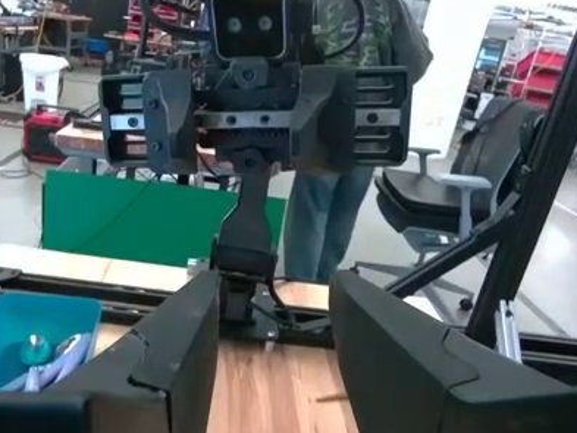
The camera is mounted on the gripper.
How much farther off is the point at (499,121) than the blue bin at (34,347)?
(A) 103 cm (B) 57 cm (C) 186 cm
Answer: C
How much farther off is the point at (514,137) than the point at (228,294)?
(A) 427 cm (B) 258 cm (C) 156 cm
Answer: C
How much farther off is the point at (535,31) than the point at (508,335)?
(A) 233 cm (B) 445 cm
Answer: B
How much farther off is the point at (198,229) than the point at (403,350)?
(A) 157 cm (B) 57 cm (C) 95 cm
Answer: A
